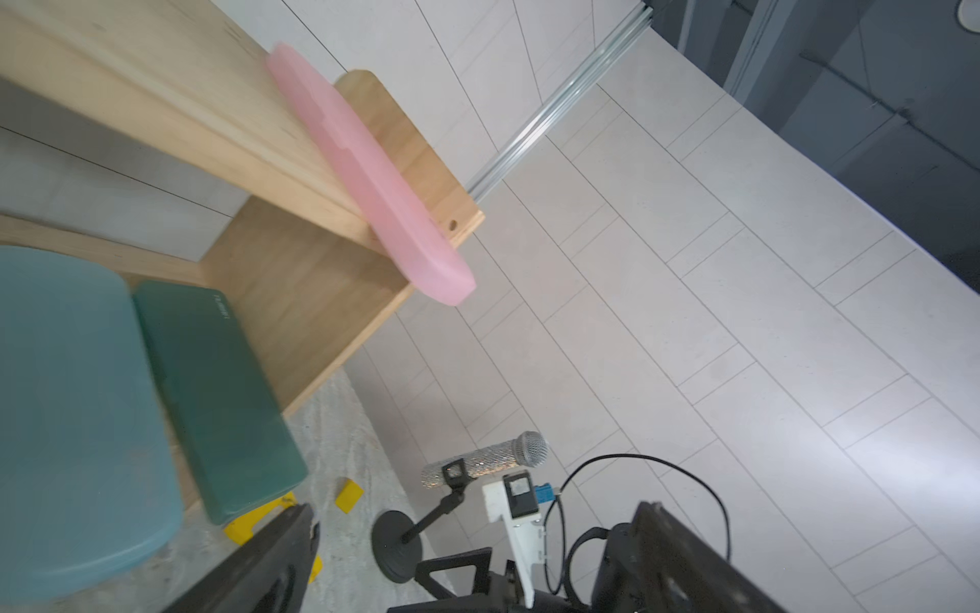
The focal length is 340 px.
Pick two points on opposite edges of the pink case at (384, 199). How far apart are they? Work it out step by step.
Actual size: about 21.3 cm
Edge pixels: (275, 48), (459, 303)
Apparent size = sqrt((459 - 275)^2 + (303 - 48)^2) = 314 px
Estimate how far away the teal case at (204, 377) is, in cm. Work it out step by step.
Actual size: about 20.1 cm
Edge pixels: (160, 282), (263, 503)
Apparent size = sqrt((263 - 160)^2 + (503 - 282)^2) = 244 px
Depth = focal length * actual size / apparent size = 340 * 20.1 / 244 = 28.0 cm
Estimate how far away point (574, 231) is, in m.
0.691
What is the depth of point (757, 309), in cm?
57.8
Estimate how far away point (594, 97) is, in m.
0.690
